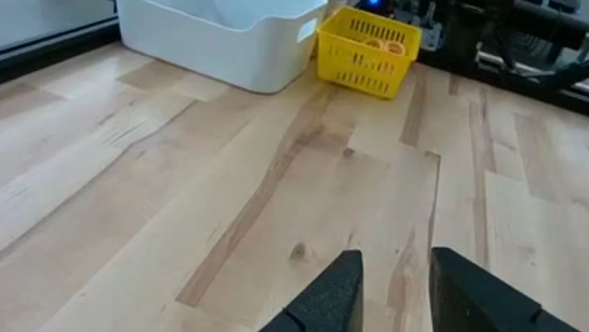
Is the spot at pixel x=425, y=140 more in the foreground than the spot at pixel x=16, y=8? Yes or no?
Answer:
yes
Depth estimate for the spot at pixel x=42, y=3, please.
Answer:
2908 mm from the camera.
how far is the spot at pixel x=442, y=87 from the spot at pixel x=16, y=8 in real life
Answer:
About 2842 mm apart.
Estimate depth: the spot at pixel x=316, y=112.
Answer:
484 mm or so.
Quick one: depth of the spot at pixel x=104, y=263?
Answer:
Its depth is about 275 mm.
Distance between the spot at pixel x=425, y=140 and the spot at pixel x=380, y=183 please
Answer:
It's about 113 mm.
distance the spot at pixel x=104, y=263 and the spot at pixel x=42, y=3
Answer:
Estimated: 3093 mm.
